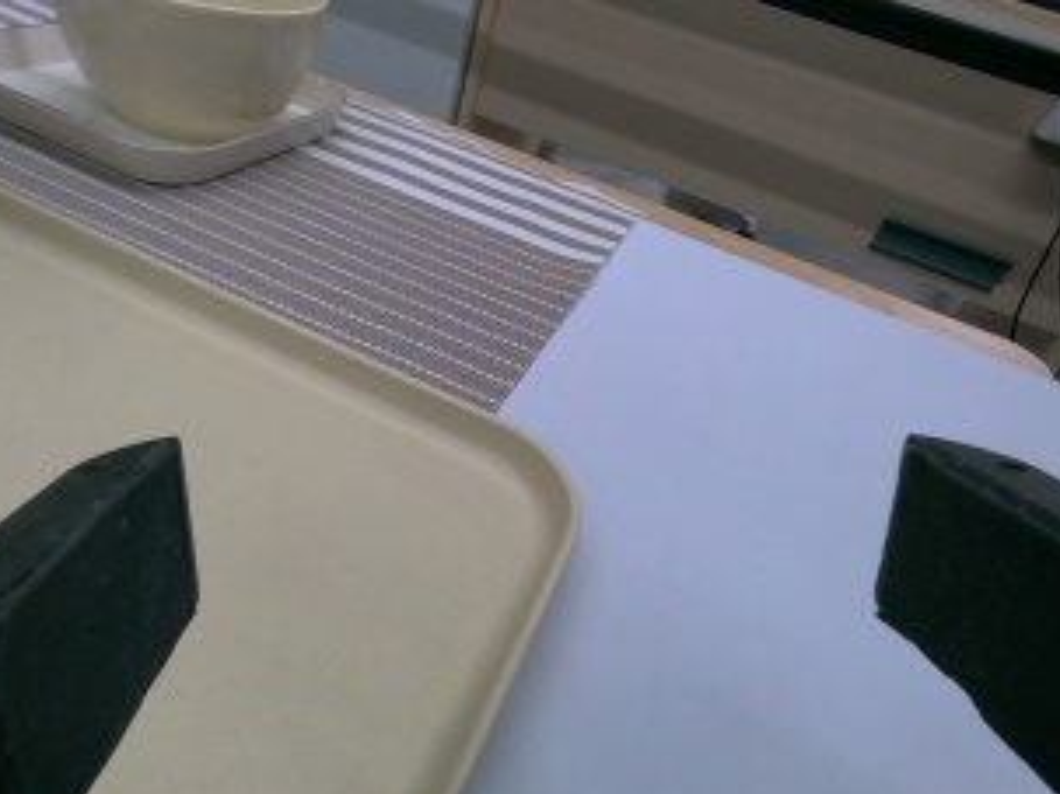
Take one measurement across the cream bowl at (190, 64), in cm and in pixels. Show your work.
Real span ≈ 9.5 cm
Opposite edges: (82, 71), (306, 71)
Apparent span = 306 - 82 = 224 px
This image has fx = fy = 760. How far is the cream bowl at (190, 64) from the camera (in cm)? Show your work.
Distance from the camera = focal length * real span / apparent span = 760 * 9.5 / 224 = 32.2 cm
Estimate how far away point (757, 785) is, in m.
0.165
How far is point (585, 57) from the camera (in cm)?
135.2
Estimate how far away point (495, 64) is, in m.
1.428
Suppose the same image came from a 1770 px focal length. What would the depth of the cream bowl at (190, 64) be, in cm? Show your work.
Distance from the camera = focal length * real span / apparent span = 1770 * 9.5 / 224 = 75.1 cm
